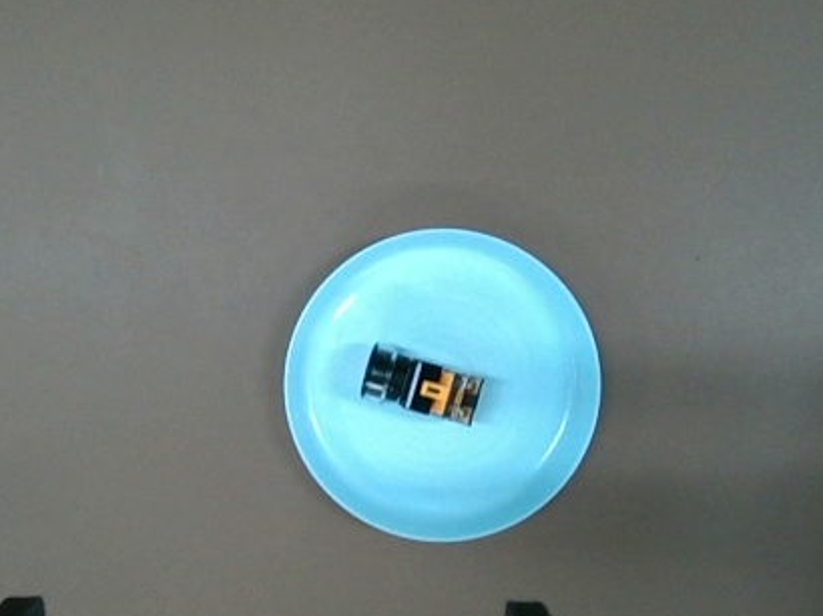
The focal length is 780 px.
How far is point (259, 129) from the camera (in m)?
0.481
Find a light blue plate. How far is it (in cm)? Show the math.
Position in the image: (462, 299)
Opposite edges: (286, 385), (599, 385)
Span in the image = 599 - 286 = 313 px
Actual span ≈ 18.5 cm
Depth = focal length × actual span / span in the image = 780 × 18.5 / 313 = 46.1 cm
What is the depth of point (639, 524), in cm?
47.5
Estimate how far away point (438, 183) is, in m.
0.474
